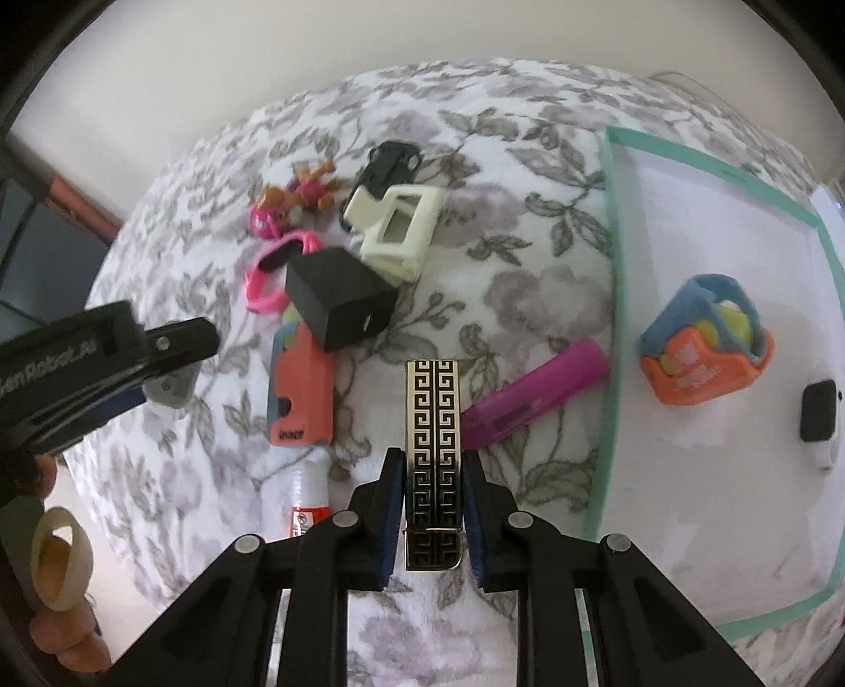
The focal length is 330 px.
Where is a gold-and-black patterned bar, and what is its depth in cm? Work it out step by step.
Location: (432, 449)
Endpoints: (406, 465), (460, 465)
Size in pixels = 460 − 406 = 54 px
Physical size ≈ 1.9 cm
Distance from the camera = focal length × physical size / size in pixels = 330 × 1.9 / 54 = 11.6 cm
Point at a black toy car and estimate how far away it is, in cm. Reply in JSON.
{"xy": [391, 158], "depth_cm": 17.8}
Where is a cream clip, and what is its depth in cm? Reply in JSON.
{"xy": [399, 226], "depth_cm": 16.6}
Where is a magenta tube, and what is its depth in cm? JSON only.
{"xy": [534, 398], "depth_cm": 13.9}
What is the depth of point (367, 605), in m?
0.138
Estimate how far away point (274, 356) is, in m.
0.171
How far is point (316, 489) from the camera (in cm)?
15.0
